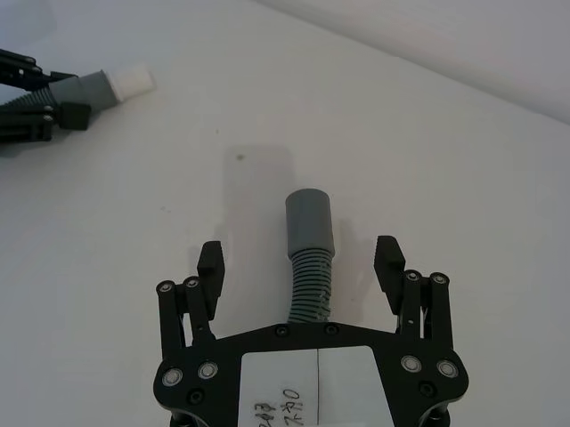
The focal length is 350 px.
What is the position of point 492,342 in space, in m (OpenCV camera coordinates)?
(0.118, 0.074, 0.198)

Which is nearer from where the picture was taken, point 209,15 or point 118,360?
point 118,360

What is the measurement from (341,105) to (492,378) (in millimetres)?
200

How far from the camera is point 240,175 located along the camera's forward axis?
23.2 cm

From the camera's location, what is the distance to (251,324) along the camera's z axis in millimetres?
195

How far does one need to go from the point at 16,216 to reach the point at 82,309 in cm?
7.7

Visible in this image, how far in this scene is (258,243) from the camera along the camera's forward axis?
214 millimetres

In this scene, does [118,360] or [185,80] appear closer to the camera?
[118,360]

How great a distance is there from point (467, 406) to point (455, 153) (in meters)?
0.16

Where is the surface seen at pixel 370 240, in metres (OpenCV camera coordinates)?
(0.053, 0.017, 0.219)

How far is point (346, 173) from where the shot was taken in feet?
0.78

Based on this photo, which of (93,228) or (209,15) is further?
(209,15)

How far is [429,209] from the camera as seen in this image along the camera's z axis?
0.753ft

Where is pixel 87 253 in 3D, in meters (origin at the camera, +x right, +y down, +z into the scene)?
(-0.118, 0.024, 0.205)

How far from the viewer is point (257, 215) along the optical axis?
221 mm

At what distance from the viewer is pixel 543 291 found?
0.699ft

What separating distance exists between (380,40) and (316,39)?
0.07m

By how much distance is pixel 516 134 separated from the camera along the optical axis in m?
0.26

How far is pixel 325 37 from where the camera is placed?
0.30 metres

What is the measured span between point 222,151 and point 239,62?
8.6 centimetres

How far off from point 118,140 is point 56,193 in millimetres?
52
